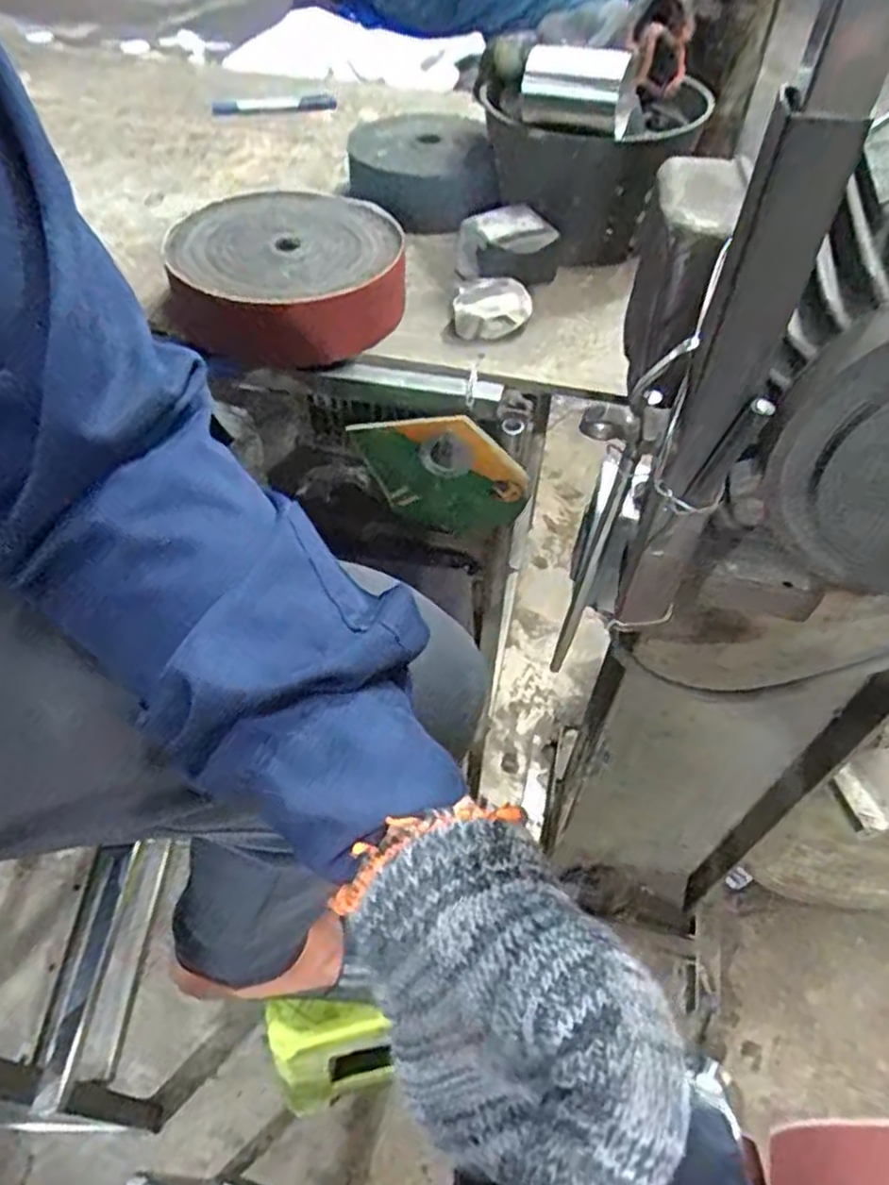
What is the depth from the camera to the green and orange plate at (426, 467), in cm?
54.0
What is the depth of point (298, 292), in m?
0.52
